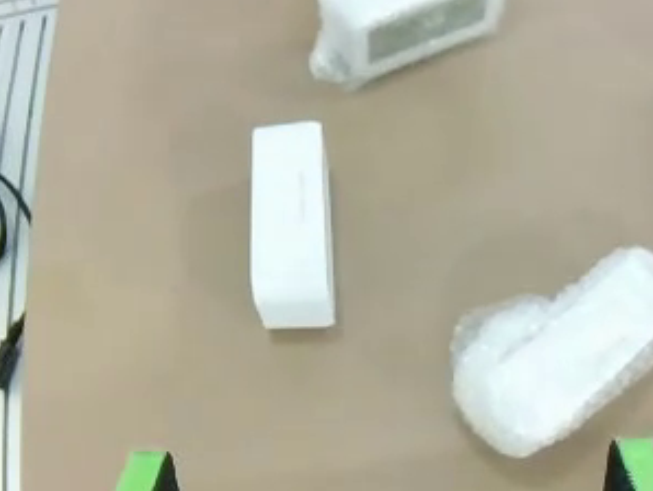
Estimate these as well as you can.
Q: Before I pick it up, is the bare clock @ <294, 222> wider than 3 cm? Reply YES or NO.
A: YES
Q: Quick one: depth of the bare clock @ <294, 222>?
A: 50.6 cm
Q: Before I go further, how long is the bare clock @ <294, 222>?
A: 13.9 cm
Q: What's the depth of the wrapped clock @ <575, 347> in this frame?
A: 44.5 cm
